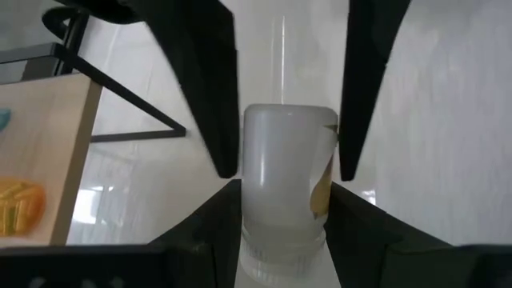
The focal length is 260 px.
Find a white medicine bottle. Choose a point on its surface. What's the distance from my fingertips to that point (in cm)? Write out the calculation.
Where the fingertips would meet: pixel (282, 191), depth ≈ 11.0 cm
White medicine bottle: pixel (289, 173), depth ≈ 7.8 cm
Forward = object depth − fingertip depth = 7.8 − 11.0 = -3.2 cm
Right of the fingertips ≈ -0.1 cm
Down from the fingertips ≈ -1.1 cm
Distance = √(forward² + right² + down²) = √((-3.2)² + (-0.1)² + (-1.1)²) = 3.4 cm
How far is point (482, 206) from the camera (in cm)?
23.3
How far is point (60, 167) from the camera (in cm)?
18.0
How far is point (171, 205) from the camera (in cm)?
31.4
